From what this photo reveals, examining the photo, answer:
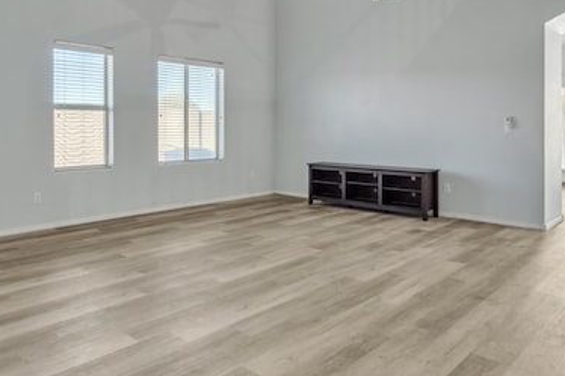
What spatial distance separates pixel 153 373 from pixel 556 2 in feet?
19.8

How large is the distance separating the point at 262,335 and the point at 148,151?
431 centimetres

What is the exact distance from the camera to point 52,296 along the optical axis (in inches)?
135

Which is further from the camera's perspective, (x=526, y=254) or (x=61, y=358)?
(x=526, y=254)

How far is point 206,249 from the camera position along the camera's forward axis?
481 centimetres

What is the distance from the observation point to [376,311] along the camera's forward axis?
11.0 feet

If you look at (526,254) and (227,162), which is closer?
(526,254)

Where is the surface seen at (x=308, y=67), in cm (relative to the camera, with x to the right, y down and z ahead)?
(45, -215, 811)

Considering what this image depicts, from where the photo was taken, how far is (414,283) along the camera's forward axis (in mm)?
3988

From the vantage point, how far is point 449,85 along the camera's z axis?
6.67 metres

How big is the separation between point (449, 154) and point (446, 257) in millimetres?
2428

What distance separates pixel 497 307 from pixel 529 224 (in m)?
3.14

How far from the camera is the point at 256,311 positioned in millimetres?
3291

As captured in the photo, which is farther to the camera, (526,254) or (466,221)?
(466,221)

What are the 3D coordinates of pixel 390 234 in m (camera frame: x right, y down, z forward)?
(1.23, 0.52, 5.66)

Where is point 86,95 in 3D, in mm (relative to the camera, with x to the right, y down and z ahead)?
(-2583, -1211, 5790)

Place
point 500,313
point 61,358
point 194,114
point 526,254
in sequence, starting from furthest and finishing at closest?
1. point 194,114
2. point 526,254
3. point 500,313
4. point 61,358

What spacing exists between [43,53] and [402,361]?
16.6ft

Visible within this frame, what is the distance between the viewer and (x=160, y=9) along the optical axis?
6440mm

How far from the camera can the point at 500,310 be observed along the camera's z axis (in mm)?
3488

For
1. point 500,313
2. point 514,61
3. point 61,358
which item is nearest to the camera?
point 61,358

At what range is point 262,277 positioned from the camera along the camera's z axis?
13.1 feet

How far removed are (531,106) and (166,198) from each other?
16.6 feet
